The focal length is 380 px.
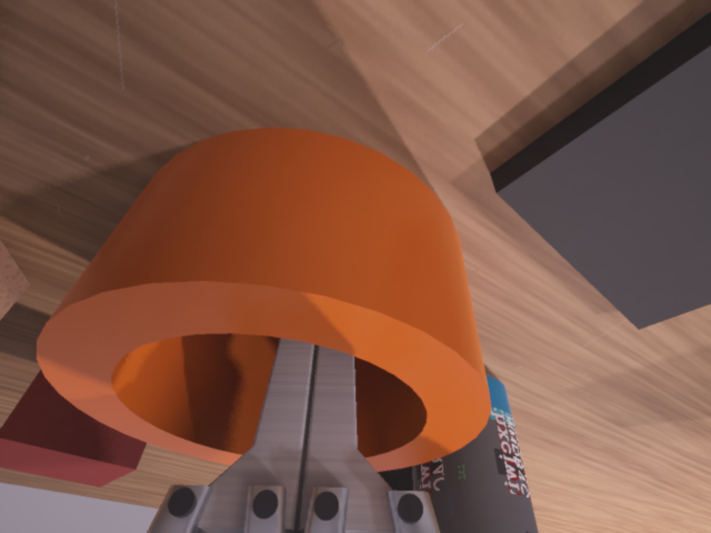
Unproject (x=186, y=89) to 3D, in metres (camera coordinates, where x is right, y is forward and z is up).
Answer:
(-0.038, 0.084, 0.039)

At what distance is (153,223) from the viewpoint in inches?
2.78

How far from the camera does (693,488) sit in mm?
282

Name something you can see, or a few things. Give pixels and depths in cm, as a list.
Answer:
- block [63,440]: 13.9 cm

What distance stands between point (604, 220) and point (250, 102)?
3.53 inches

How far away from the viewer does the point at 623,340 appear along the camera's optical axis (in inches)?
5.73

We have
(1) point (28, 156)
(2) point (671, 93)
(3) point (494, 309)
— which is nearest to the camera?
(2) point (671, 93)

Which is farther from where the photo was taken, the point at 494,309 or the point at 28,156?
the point at 494,309

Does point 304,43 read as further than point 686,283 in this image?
No

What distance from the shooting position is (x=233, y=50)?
0.253 feet

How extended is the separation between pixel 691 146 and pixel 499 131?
38 millimetres

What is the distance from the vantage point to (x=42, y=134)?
3.70 inches

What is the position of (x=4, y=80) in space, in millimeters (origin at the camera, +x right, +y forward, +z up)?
(-79, 84, 42)

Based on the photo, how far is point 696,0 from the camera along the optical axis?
67 millimetres

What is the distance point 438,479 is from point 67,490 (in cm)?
47.5

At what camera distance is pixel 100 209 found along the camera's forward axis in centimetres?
11.1

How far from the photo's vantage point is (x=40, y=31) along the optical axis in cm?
7.7

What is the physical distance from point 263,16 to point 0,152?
8.2 centimetres
